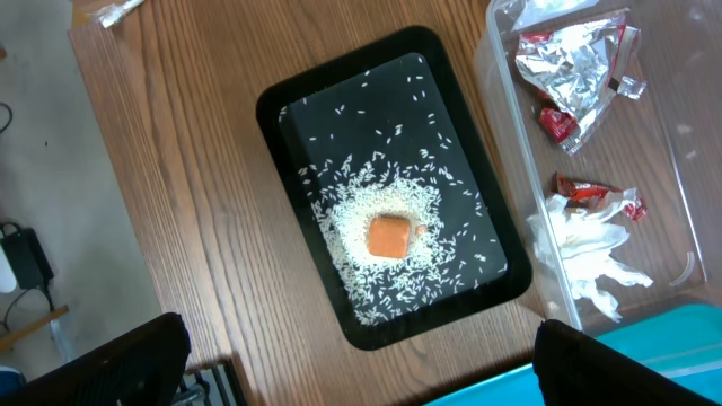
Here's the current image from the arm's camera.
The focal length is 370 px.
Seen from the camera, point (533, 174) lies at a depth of twenty-seven centimetres.
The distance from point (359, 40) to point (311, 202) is eighteen centimetres.
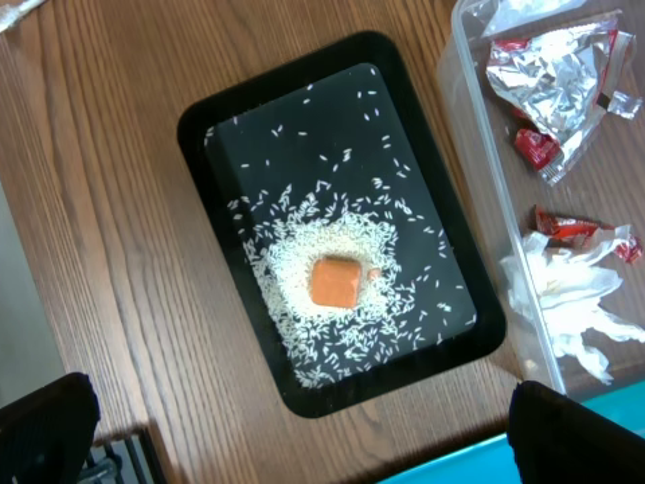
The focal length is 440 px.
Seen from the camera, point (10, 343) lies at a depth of one hundred twenty-three centimetres.
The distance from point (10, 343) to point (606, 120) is one hundred fifty centimetres.
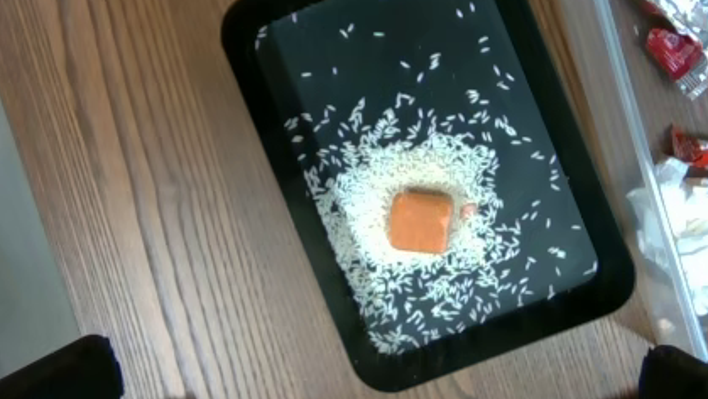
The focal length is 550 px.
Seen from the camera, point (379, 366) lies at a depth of thirty-nine centimetres.
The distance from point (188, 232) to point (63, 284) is eleven centimetres.
